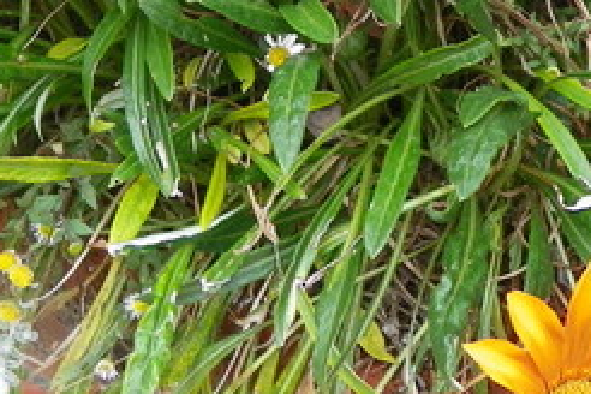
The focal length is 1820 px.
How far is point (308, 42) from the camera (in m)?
0.600
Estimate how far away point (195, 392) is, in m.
0.605
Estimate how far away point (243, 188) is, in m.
0.607
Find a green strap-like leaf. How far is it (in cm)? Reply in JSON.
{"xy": [395, 181], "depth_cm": 57.1}
